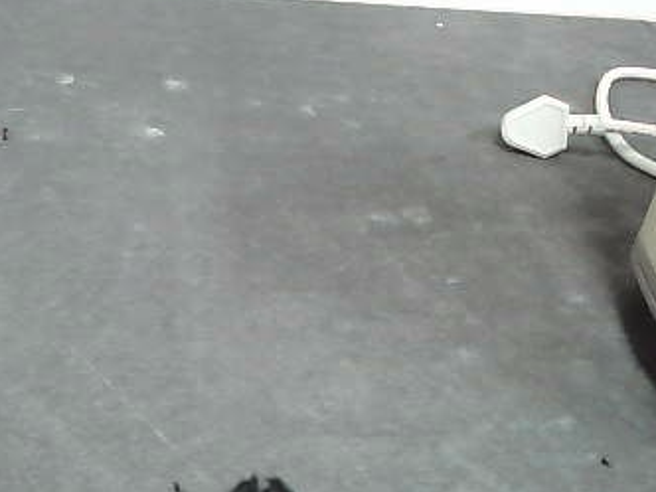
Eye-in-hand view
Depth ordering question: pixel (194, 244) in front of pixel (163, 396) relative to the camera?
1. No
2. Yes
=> 1. No
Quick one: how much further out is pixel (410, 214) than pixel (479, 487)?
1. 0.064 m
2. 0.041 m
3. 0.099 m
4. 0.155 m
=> 4. 0.155 m
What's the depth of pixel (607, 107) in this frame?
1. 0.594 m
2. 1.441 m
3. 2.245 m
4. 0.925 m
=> 1. 0.594 m
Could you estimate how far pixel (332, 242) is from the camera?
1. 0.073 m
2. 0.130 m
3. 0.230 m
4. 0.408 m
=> 4. 0.408 m
